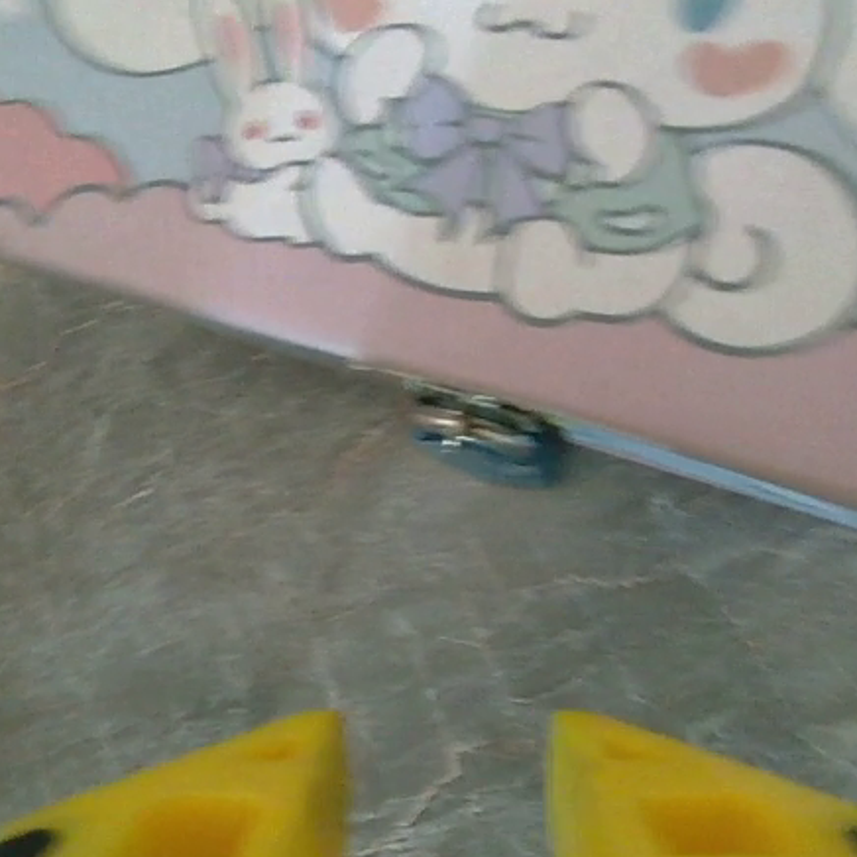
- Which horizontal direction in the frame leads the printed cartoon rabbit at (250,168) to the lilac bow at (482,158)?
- right
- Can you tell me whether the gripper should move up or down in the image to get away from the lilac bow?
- down
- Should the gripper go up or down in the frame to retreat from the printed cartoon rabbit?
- down
